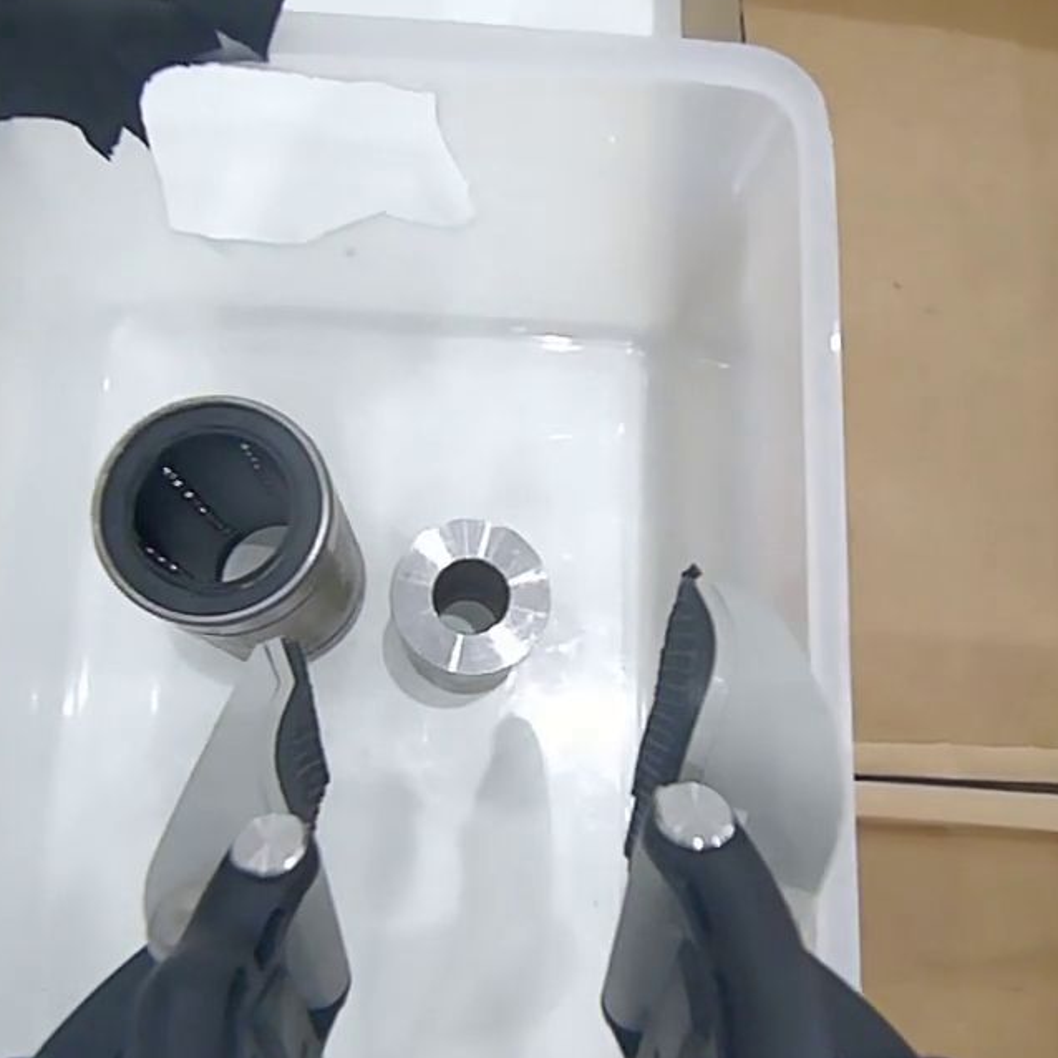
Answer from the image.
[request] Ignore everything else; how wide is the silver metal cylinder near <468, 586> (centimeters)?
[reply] Probably around 4.0 centimeters.
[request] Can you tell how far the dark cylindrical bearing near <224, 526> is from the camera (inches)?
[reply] About 8.8 inches from the camera.
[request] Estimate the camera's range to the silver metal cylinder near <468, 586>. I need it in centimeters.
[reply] Close to 20.0 centimeters.
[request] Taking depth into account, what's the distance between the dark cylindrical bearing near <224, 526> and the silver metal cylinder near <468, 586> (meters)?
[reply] 0.077 meters
